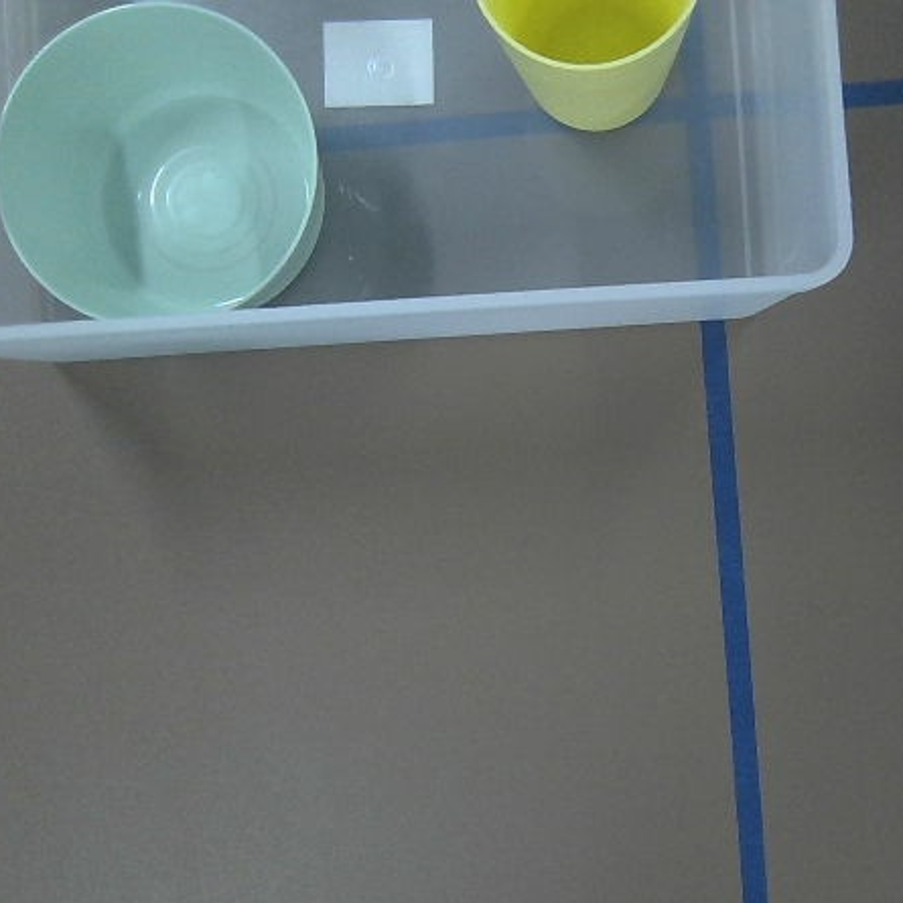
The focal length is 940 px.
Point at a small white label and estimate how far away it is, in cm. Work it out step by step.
Location: (380, 59)
Edges: (322, 66), (432, 62)
Span in the image = sqrt((432 - 322)^2 + (66 - 62)^2) = 110 px
Physical span: about 4.5 cm
Depth = focal length * physical span / span in the image = 940 * 4.5 / 110 = 38.5 cm
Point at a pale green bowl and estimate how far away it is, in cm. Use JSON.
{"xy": [157, 163], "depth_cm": 38.1}
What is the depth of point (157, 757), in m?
0.386
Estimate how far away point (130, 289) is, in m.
0.376
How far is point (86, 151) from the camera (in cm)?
36.8
